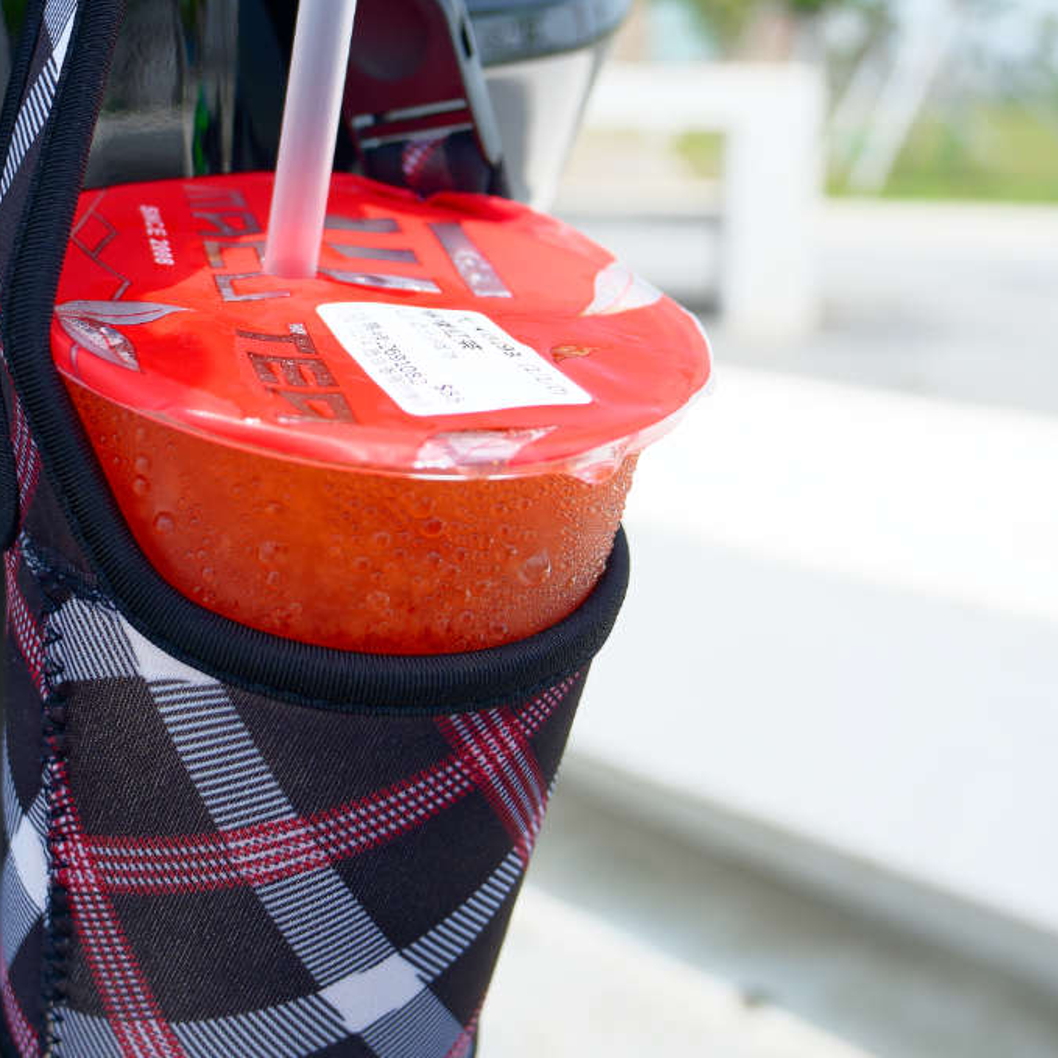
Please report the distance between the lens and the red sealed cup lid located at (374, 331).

Approx. 277 mm.

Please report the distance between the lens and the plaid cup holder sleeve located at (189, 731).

Approx. 267 mm.

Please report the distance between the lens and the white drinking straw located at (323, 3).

Approx. 292 mm.

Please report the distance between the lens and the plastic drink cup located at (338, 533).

Approx. 264 mm.

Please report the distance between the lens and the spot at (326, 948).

Approx. 281 mm.

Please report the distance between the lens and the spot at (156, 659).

Approx. 264 mm.

